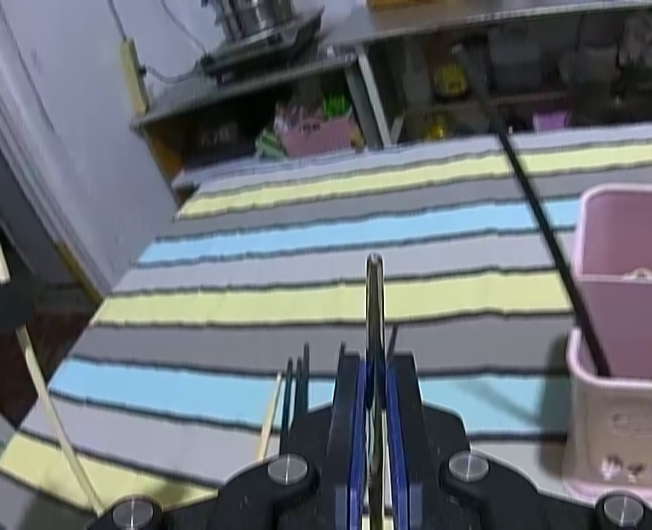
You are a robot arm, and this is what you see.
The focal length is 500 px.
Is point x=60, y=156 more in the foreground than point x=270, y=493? No.
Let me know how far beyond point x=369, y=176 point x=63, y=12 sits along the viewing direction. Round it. Point x=63, y=12 sits 0.56 m further back.
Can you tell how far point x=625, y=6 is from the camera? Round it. Depth: 0.89 m.
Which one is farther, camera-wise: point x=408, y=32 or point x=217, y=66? Point x=217, y=66 lies farther out.
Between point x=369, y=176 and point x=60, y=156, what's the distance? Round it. It's about 1.04 m.
